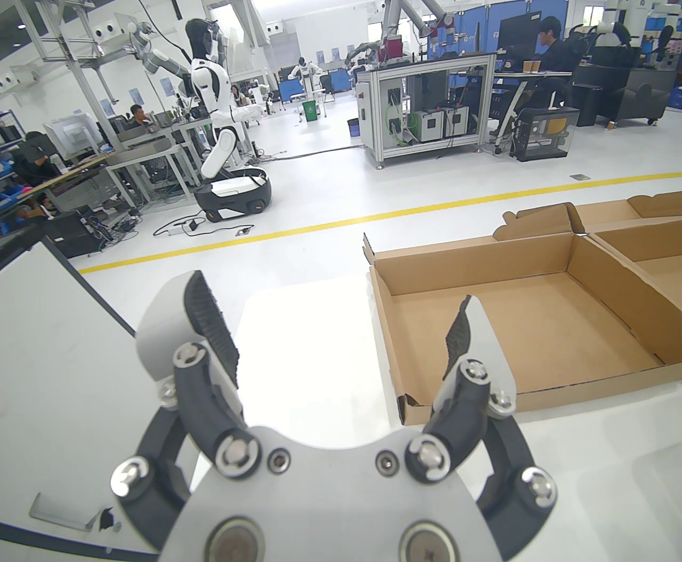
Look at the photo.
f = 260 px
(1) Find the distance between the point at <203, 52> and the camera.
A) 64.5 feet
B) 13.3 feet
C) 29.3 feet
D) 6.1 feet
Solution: D) 6.1 feet
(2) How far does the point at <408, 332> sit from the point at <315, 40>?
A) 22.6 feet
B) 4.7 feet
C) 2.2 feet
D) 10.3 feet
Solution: A) 22.6 feet
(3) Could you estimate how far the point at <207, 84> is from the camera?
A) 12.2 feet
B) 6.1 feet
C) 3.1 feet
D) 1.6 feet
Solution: B) 6.1 feet
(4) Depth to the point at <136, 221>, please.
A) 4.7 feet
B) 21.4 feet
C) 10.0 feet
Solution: C) 10.0 feet
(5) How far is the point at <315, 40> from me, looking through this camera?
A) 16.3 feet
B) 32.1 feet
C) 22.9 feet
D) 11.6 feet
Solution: A) 16.3 feet
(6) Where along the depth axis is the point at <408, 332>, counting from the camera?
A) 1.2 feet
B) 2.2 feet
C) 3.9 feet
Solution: A) 1.2 feet
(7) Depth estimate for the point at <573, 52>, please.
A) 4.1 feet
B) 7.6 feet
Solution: B) 7.6 feet
